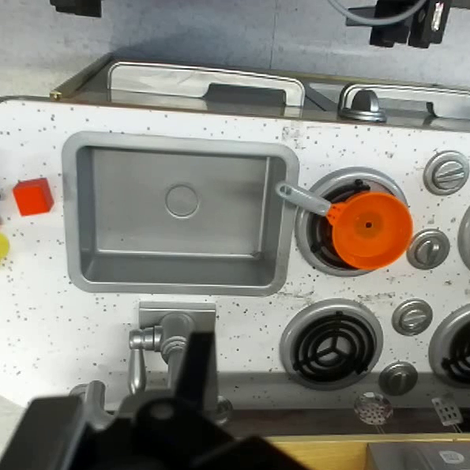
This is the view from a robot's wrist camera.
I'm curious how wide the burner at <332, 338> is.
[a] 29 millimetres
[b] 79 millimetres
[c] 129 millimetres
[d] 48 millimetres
[c]
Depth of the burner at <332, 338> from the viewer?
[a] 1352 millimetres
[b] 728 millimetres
[b]
